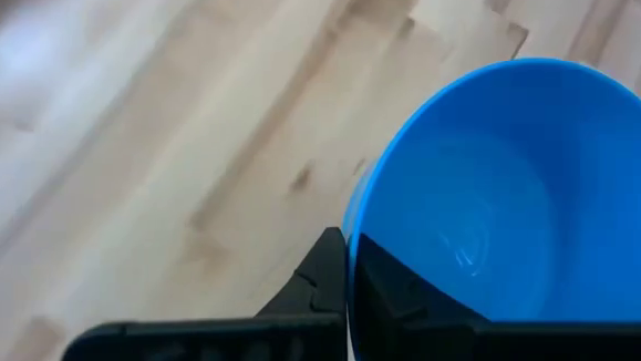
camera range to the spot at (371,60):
10.7 in.
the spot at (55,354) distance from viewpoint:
8.6 in.
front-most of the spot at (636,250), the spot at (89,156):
The spot at (636,250).
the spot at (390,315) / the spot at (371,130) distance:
8.1 in.
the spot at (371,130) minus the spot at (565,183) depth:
4.7 in.
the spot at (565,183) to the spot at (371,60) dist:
6.7 in.
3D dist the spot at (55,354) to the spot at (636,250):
12.0 in.
